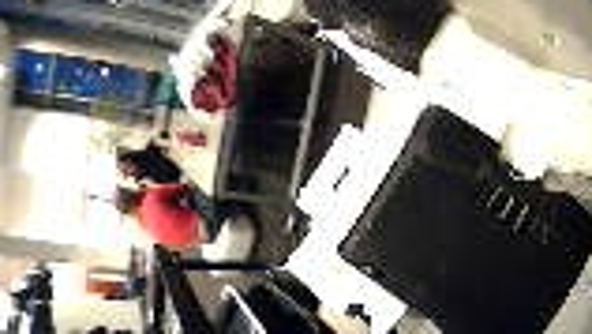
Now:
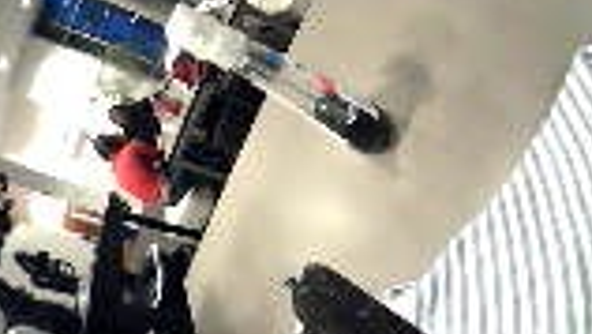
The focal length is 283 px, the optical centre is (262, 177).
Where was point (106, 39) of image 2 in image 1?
[87, 95]
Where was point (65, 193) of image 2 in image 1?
[82, 256]
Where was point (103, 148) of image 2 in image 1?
[125, 201]
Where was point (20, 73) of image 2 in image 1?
[9, 146]
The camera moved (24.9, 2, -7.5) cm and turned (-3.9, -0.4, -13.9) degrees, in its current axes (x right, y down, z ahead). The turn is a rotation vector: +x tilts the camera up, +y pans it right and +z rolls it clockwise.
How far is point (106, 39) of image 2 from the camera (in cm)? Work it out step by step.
In image 1: (87, 95)
Lens distortion: too large to triangulate
Depth by eye ≈ 553.4 cm
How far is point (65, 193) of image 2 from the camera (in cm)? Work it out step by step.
In image 1: (82, 256)
Lens distortion: too large to triangulate
Depth by eye ≈ 527.5 cm
